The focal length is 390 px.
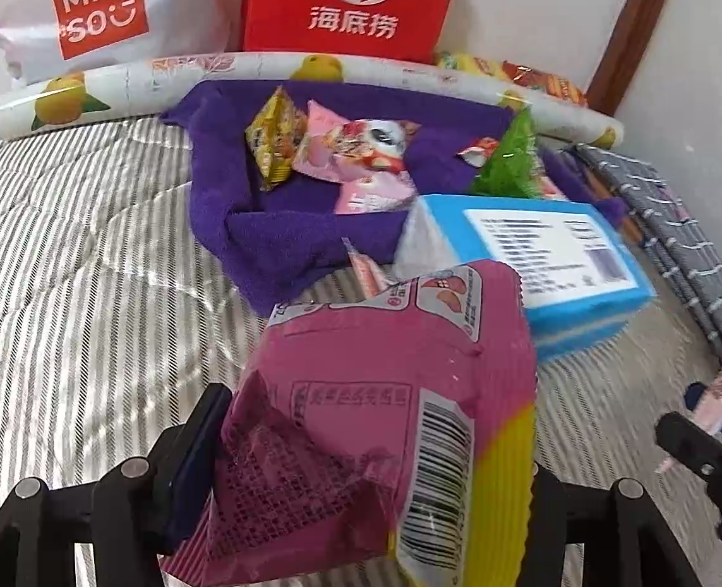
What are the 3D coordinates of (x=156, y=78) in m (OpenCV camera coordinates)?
(-0.176, -0.192, 0.270)

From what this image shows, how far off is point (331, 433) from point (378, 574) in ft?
0.330

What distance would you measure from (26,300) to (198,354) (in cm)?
11.8

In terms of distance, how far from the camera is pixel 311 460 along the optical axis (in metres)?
0.079

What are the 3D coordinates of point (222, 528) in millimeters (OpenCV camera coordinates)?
(-33, 58, 79)

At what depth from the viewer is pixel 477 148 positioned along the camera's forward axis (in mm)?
339

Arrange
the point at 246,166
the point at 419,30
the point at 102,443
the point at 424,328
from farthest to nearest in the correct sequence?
the point at 419,30 → the point at 246,166 → the point at 102,443 → the point at 424,328

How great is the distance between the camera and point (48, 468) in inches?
4.58

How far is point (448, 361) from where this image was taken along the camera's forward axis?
85mm

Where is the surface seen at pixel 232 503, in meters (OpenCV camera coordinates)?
(-0.030, 0.051, 0.080)

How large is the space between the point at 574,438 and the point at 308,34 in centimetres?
42.8

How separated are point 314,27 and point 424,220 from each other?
0.294 metres

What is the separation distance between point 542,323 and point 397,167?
122 millimetres

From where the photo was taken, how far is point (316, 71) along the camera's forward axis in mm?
323

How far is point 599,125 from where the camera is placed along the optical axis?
49.6 cm

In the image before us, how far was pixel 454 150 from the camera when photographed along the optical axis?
36.0cm

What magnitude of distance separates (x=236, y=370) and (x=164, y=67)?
0.281 meters

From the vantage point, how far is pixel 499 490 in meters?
0.067

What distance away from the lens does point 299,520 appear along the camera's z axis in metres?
0.077

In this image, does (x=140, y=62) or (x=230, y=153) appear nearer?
(x=230, y=153)

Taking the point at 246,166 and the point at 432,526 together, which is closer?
the point at 432,526

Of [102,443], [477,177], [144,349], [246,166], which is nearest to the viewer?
[102,443]

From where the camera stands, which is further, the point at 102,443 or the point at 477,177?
the point at 477,177
